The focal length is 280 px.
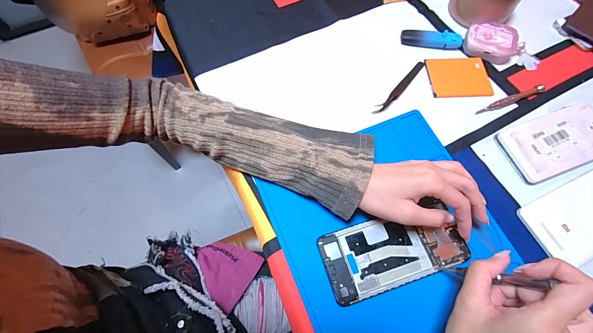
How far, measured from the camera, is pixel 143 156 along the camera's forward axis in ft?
3.837

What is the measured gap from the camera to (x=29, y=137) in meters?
0.236

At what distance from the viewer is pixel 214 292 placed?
1.397 feet

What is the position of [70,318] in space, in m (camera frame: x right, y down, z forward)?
(-0.198, 0.133, 0.248)

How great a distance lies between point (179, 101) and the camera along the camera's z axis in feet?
1.019

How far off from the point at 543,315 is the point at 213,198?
1.044 meters

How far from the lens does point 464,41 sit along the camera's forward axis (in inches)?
15.96

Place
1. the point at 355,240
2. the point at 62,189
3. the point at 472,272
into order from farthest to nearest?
the point at 62,189
the point at 355,240
the point at 472,272

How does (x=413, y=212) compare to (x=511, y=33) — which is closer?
(x=413, y=212)

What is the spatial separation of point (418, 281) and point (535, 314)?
0.109 m

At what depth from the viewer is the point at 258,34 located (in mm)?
422

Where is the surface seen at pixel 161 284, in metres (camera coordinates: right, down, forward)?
(-0.177, 0.155, 0.372)

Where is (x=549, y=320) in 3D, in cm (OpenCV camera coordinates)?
(16.2, 9.9, 18.2)

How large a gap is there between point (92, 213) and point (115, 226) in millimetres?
106

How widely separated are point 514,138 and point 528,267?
0.196m

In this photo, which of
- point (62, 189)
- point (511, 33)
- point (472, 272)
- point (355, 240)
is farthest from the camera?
point (62, 189)

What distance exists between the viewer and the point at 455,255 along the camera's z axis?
298mm

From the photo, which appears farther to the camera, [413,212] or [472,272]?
[413,212]

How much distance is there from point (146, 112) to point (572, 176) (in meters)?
0.487

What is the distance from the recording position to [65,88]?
24.5 cm

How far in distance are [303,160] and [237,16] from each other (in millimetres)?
288

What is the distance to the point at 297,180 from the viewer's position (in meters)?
0.308

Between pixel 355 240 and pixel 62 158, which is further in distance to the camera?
pixel 62 158
